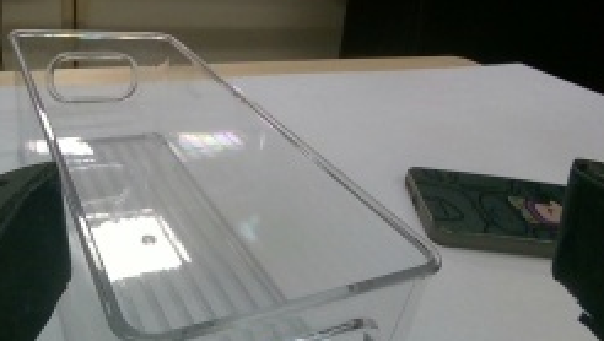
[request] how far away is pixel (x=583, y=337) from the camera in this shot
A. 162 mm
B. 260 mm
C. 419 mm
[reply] B.
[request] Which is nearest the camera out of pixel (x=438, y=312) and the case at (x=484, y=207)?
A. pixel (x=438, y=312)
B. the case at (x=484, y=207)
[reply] A.
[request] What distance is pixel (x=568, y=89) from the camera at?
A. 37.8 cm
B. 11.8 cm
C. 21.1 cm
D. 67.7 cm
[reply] D.
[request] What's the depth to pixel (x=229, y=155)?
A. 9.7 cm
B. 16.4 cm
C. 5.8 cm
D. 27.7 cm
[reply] D.
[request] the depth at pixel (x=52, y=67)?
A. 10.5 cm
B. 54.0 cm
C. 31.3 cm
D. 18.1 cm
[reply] C.
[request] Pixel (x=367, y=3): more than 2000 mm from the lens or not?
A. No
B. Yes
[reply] A.
